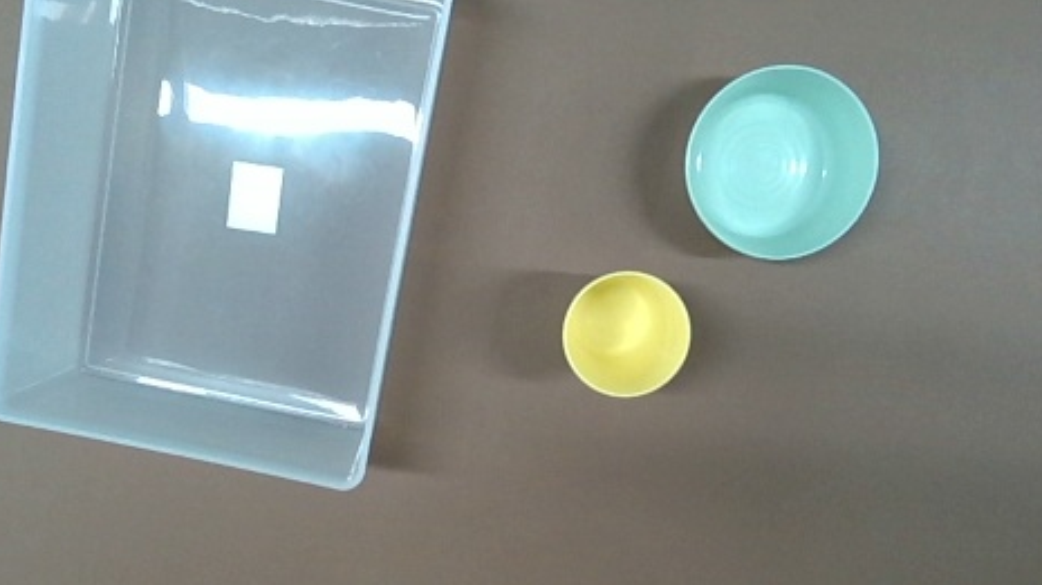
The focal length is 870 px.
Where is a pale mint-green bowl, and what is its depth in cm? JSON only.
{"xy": [780, 164], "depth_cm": 58.4}
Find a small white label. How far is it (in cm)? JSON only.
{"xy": [254, 209], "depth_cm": 60.5}
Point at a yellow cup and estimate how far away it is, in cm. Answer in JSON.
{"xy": [626, 326], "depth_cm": 60.3}
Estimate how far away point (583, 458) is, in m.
0.623
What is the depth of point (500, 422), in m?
0.622
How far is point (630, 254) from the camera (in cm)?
60.0
